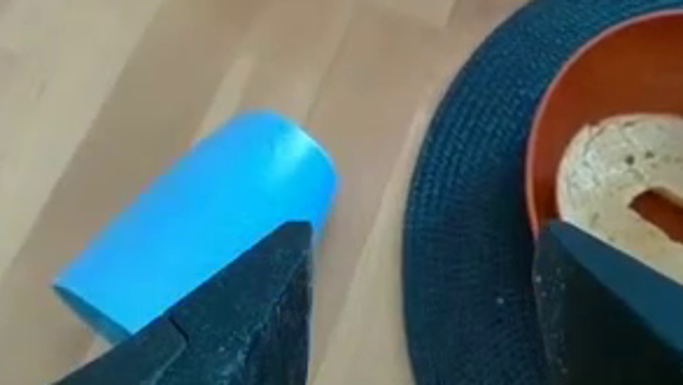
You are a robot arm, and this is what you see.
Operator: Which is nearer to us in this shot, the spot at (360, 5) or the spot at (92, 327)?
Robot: The spot at (92, 327).
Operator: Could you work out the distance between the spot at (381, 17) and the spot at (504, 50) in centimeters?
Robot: Around 6.7cm.
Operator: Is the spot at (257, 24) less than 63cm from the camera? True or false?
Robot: True.
